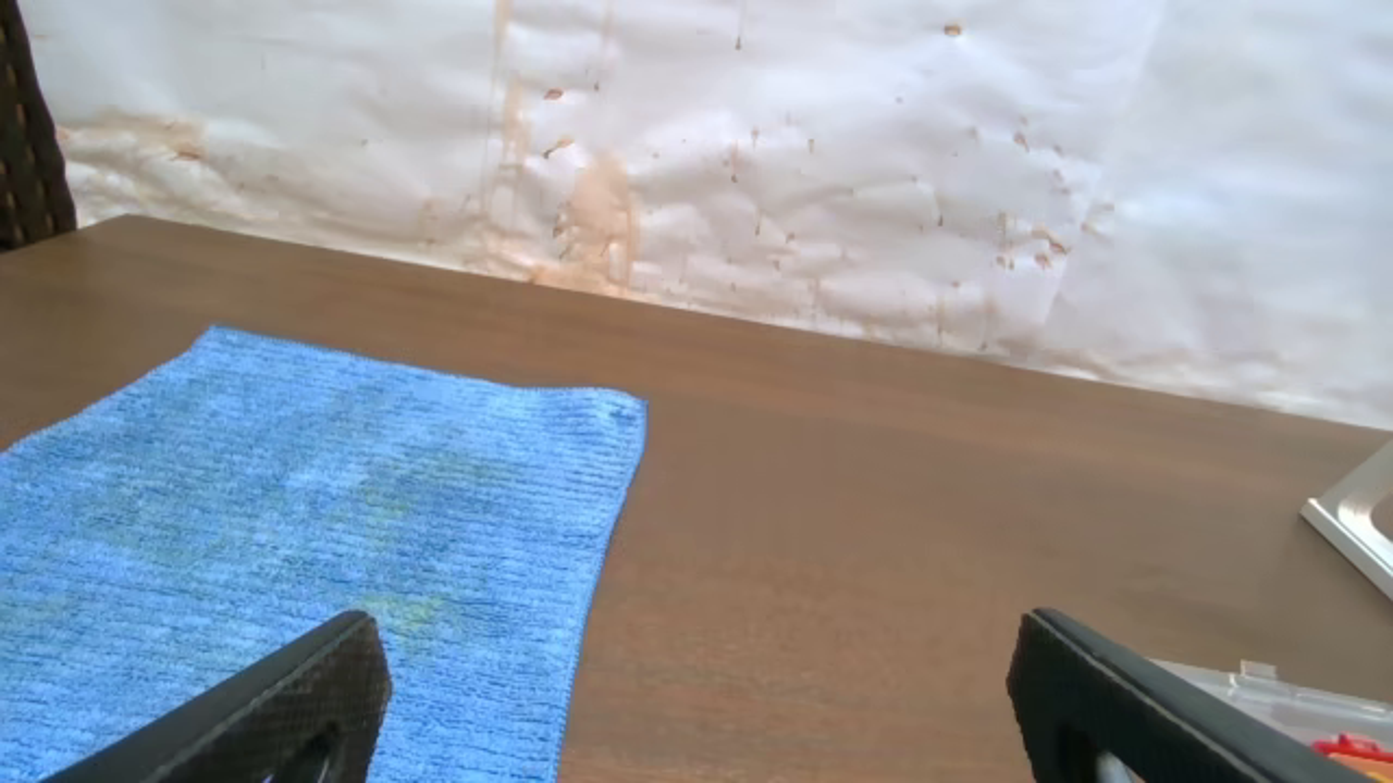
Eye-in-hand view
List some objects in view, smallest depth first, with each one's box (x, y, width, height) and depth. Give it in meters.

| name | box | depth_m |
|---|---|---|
| blue cloth | [0, 328, 646, 453] | 0.313 |
| clear plastic box | [1156, 661, 237, 87] | 0.320 |
| silver metal frame | [1302, 442, 91, 156] | 0.451 |

